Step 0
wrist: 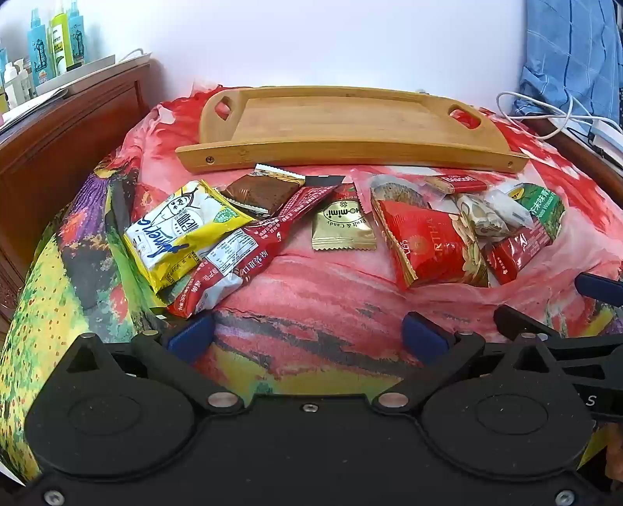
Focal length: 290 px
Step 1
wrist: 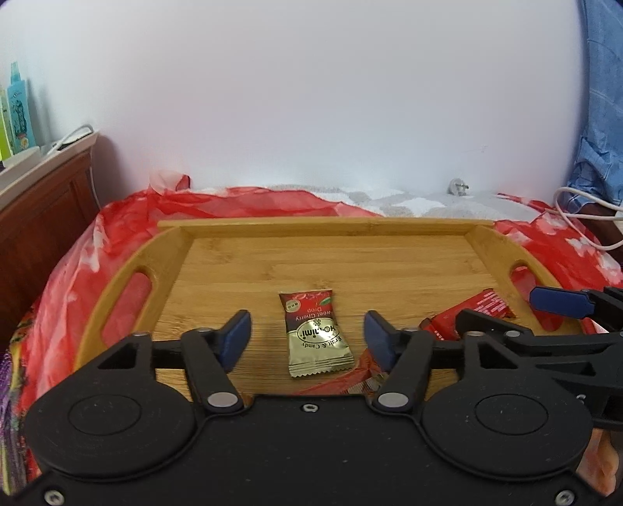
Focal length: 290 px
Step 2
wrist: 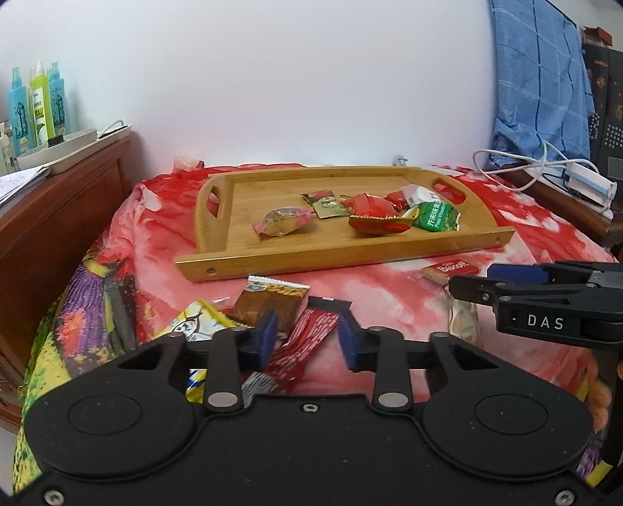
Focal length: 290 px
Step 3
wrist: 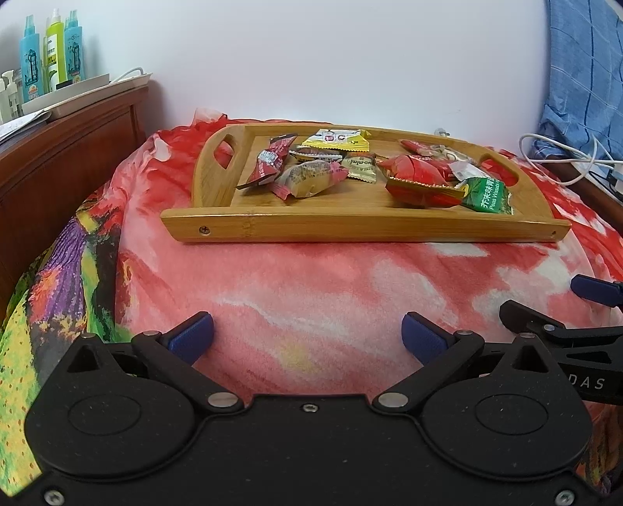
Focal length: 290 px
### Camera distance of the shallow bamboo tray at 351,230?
I'd say 19.7 cm.

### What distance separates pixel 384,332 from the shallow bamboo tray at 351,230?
~7.6 cm

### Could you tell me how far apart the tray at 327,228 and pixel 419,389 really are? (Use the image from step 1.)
Roughly 22.9 cm in a straight line.

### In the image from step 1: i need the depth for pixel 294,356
Roughly 17.1 cm.

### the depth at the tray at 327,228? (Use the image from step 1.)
It's 28.6 cm away.

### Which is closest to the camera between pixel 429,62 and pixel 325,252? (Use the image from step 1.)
Pixel 325,252 is closer to the camera.

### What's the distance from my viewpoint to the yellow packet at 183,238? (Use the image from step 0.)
Around 15.7 cm.

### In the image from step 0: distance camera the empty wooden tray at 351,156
Looks like 25.0 cm.

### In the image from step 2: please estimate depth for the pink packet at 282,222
29.1 cm, roughly.

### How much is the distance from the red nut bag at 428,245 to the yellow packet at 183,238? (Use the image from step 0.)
I get 13.5 cm.

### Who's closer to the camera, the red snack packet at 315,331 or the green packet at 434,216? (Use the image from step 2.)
I'd say the red snack packet.

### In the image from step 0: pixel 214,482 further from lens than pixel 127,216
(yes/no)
no

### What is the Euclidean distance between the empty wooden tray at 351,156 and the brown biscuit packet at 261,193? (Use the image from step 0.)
Just about 9.8 cm.

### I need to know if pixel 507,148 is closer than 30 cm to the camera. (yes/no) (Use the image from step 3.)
no

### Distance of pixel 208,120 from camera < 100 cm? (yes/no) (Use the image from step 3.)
yes

